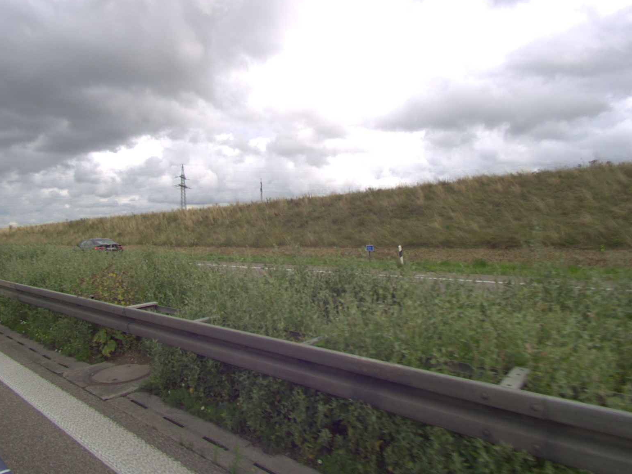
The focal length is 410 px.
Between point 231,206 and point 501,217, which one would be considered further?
point 231,206

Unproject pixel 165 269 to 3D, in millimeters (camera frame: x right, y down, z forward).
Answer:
(-2469, 526, 6580)

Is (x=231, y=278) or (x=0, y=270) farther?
(x=0, y=270)

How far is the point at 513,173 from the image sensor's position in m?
25.8

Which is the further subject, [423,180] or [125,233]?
[125,233]

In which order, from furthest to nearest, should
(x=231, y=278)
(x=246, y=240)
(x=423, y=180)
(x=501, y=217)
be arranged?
(x=246, y=240) > (x=423, y=180) > (x=501, y=217) > (x=231, y=278)

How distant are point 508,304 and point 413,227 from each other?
22634 millimetres

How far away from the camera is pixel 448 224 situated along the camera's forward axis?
23.9 meters

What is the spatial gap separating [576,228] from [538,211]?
8.13ft

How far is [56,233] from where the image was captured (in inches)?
2653

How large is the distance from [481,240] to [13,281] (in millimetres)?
20085

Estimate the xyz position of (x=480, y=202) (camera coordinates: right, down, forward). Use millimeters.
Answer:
(9665, -1989, 24629)

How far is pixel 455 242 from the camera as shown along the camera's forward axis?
22.3 metres

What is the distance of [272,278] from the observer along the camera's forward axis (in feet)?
18.8

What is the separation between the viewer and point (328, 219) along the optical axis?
3064 centimetres

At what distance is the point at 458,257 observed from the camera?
2146 centimetres

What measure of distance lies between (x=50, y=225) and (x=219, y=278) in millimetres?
85145

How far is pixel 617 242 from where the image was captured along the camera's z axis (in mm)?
18175

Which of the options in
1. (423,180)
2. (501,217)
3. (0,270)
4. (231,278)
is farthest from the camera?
(423,180)

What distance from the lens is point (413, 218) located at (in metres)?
26.3

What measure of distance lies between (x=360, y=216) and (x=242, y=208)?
15.5m

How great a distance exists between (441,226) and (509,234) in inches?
149

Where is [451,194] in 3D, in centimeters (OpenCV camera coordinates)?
(875, -269, 2698)
